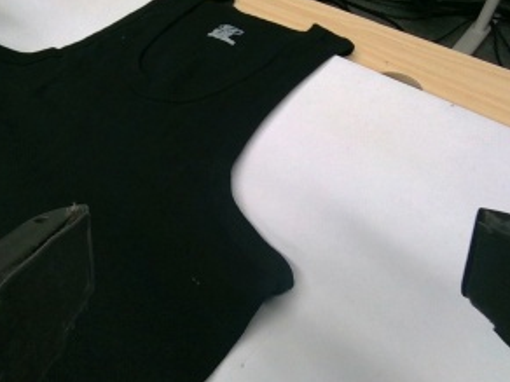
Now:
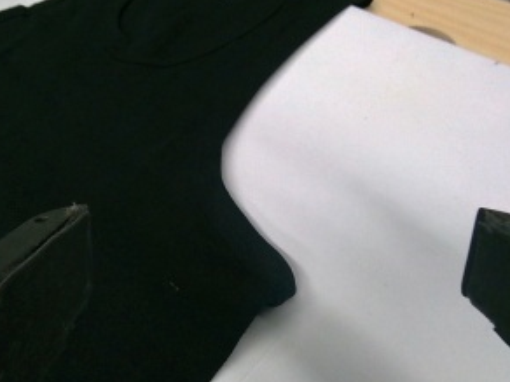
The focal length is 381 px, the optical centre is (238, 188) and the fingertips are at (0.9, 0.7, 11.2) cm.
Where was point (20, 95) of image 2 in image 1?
[56, 124]
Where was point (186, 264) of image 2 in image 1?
[204, 263]
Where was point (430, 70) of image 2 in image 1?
[399, 110]
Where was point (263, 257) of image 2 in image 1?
[267, 256]
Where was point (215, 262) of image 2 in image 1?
[228, 261]
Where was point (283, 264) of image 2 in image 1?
[283, 262]
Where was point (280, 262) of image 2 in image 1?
[280, 261]
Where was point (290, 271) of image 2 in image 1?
[289, 268]
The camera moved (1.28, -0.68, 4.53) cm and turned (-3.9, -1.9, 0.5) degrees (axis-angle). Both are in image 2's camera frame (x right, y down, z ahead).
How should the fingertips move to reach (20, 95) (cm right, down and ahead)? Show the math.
Match in image 1: (56, 124)
Lens distortion: small
Without the rotation = (56, 124) rotated by (3.9, 1.9, -0.5) degrees = (68, 100)
Disparity in x = 68 - 20 = 48 px
Pixels from centre = 68 - 238 = -170 px
Depth = (focal length · move right - pixels from centre · move ahead) / disparity = (381 · 1.28 - (-170) · 4.53) / 48 = (487.68 - (-770.1)) / 48 = 1257.78 / 48 = 26.2 cm
Right of the camera ≈ -15.2 cm
Down from the camera ≈ -6.5 cm
From the fingertips = (right, down, depth) - fingertips = (-15.2, -6.5, 26.2) - (0.9, 0.7, 11.2) = (-16.1, -7.2, 15.0) cm
Between the fingers? no
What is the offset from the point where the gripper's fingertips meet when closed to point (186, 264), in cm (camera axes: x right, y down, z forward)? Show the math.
Match in image 1: (204, 263)
Lens distortion: small
Without the rotation = (204, 263) rotated by (3.9, 1.9, -0.5) degrees = (218, 236)
Disparity in x = 218 - 186 = 32 px
Pixels from centre = 218 - 238 = -20 px
Depth = (focal length · move right - pixels from centre · move ahead) / disparity = (381 · 1.28 - (-20) · 4.53) / 32 = (487.68 - (-90.6)) / 32 = 578.28 / 32 = 18.1 cm
Right of the camera = (x - centre x) · depth / focal length = (186 - 238) · 18.1 / 381 = -2.5 cm
Down from the camera = (y - centre y) · depth / focal length = (264 - 188) · 18.1 / 381 = 3.6 cm
From the fingertips = (right, down, depth) - fingertips = (-2.5, 3.6, 18.1) - (0.9, 0.7, 11.2) = (-3.4, 2.9, 6.9) cm
Between the fingers? no
